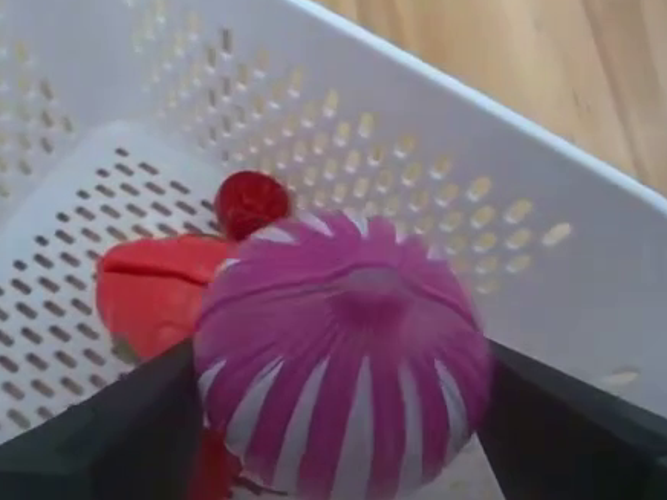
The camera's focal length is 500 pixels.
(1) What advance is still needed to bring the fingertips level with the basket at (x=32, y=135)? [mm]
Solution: 74mm.
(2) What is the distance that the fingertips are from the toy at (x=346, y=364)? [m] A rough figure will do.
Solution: 0.04m.
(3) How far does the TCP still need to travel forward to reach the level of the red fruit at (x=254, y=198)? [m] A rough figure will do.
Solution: 0.07m.
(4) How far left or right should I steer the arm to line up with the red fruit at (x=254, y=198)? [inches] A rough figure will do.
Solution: 1in left.
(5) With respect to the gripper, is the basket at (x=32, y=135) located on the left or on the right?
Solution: Left.
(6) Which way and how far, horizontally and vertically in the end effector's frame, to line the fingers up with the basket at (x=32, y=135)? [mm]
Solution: 98mm left, then 39mm up.
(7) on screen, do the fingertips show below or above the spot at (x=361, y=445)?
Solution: Above.
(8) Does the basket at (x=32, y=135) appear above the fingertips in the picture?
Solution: Yes.
